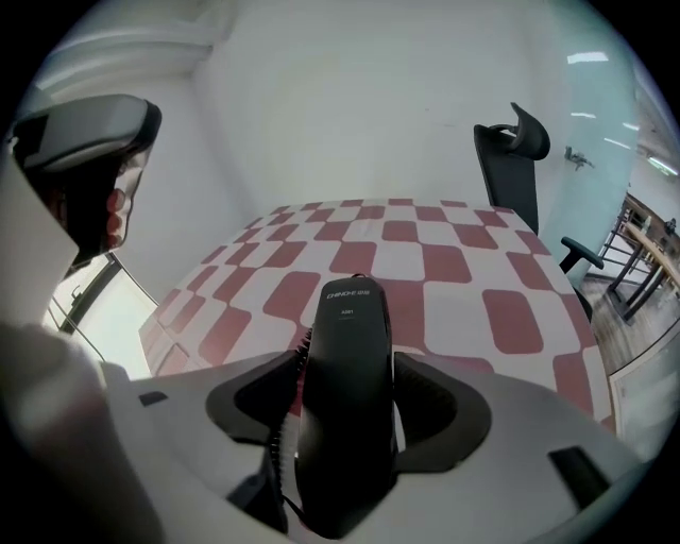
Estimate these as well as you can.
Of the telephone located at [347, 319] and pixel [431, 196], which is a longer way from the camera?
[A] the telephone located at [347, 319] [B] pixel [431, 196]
B

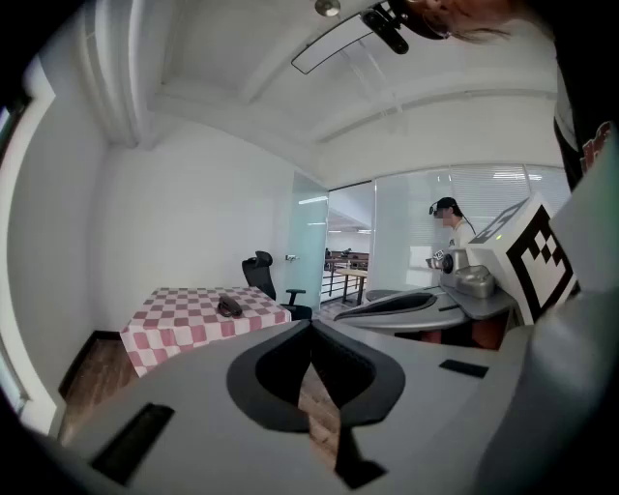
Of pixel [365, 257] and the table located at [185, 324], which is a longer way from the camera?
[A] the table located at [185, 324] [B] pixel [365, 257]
B

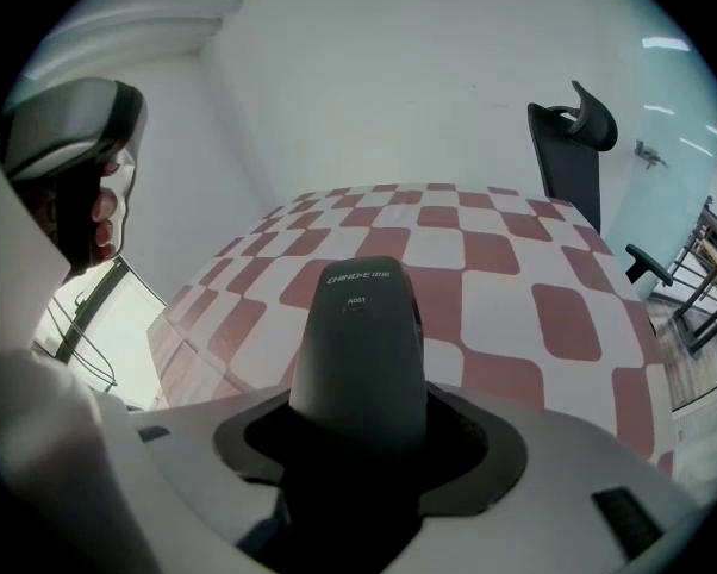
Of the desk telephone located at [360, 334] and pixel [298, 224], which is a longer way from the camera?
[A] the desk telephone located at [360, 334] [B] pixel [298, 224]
B

